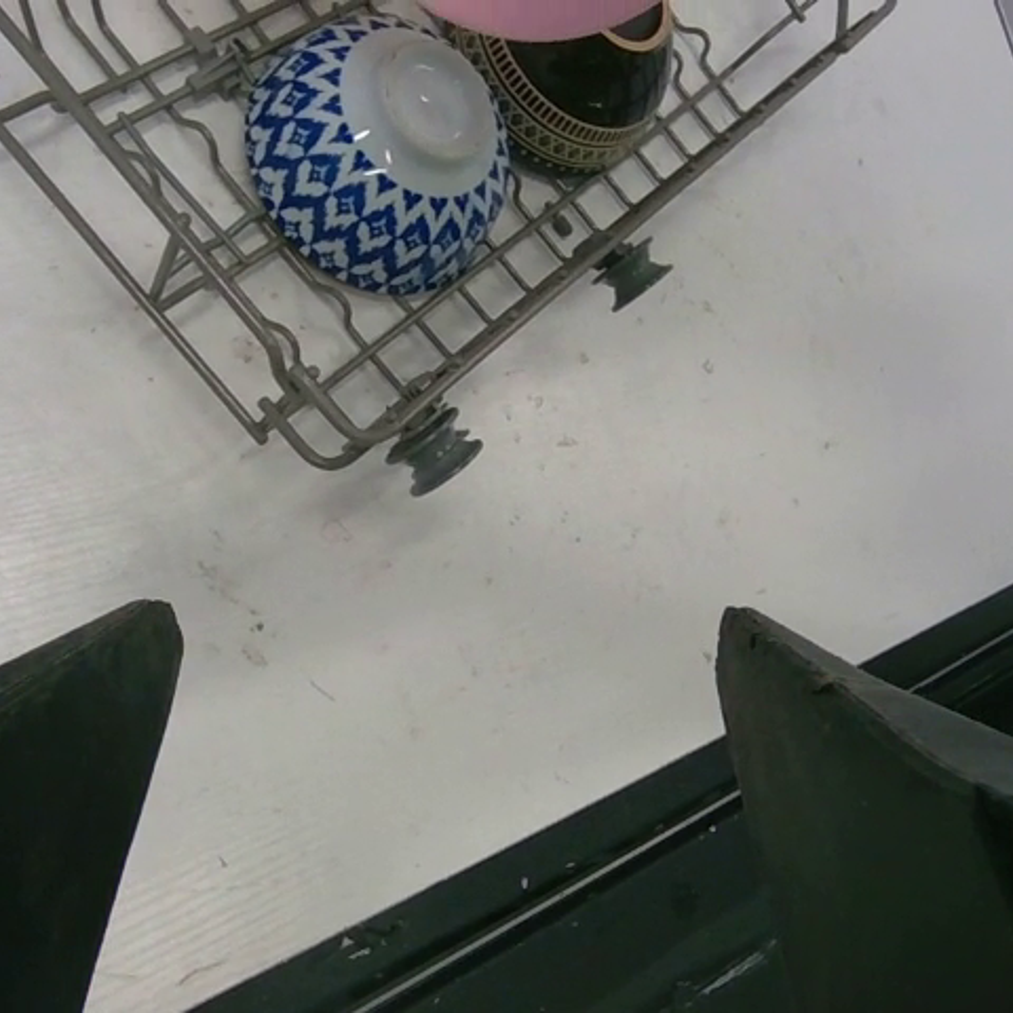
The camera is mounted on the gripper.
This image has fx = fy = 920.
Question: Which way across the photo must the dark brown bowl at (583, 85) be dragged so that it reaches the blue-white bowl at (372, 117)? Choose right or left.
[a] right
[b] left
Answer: [b] left

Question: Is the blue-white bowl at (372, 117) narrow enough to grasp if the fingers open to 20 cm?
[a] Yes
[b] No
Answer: [a] Yes

